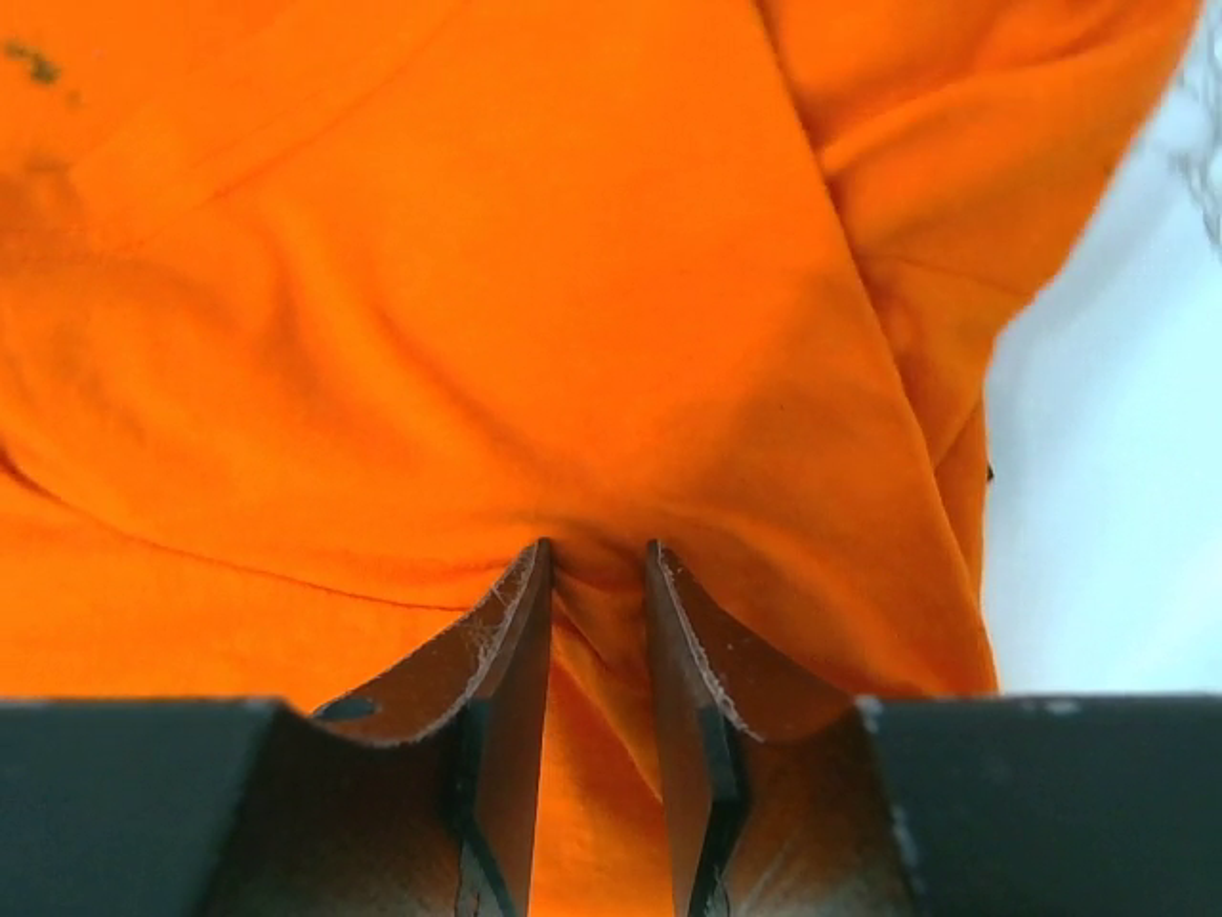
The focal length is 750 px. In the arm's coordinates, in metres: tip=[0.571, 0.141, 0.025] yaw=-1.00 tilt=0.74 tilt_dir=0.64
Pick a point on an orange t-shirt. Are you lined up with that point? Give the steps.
Orange t-shirt: at (388, 295)
Spot straight below the gripper: (598, 562)
Gap right in the image ≈ -0.041 m
Gap up in the image ≈ 0.054 m
Image right, in the arm's axes = (cos(yaw), sin(yaw)) = (cos(-1.00), sin(-1.00)) = (0.540, -0.841)
Image up, in the arm's axes = (-sin(yaw), cos(yaw)) = (0.841, 0.540)
Move = gap right × image right + gap up × image up = -0.041 × (0.540, -0.841) + 0.054 × (0.841, 0.540) = (0.023, 0.064) m
Target = tip + move = (0.571, 0.141) + (0.023, 0.064) = (0.594, 0.205) m
Length of the move = √(0.023² + 0.064²) = 0.068 m
Lined up (within 0.02 m)? 0.068 ≥ 0.02, so no
